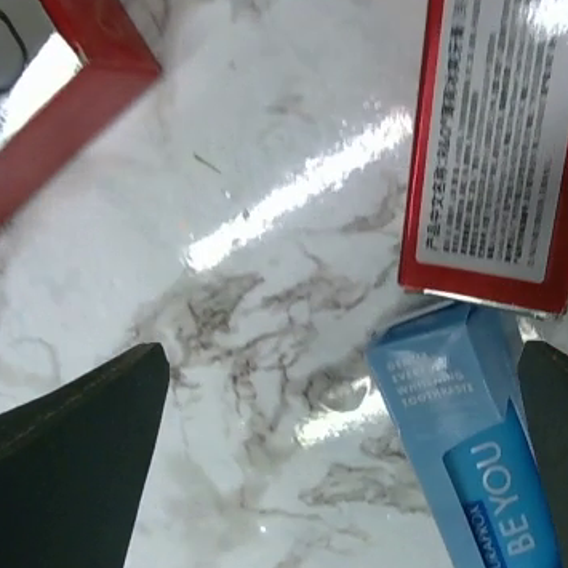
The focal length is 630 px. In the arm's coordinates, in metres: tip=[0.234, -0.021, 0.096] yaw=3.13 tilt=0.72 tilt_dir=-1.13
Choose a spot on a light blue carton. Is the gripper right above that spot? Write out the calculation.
Light blue carton: at (442, 365)
Going straight down, the gripper lands at: (430, 277)
Offset right in the picture ≈ 0.012 m
Offset up in the picture ≈ -0.021 m
Picture right, in the arm's axes = (cos(yaw), sin(yaw)) = (cos(3.13), sin(3.13)) = (-1.000, 0.012)
Picture up, in the arm's axes = (-sin(yaw), cos(yaw)) = (-0.012, -1.000)
Move = offset right × picture right + offset up × picture up = 0.012 × (-1.000, 0.012) + (-0.021) × (-0.012, -1.000) = (-0.012, 0.021) m
Goal = tip + move = (0.234, -0.021) + (-0.012, 0.021) = (0.222, 0.000) m
Length of the move = √((-0.012)² + 0.021²) = 0.024 m
Lined up (within 0.02 m)? 0.024 ≥ 0.02, so no
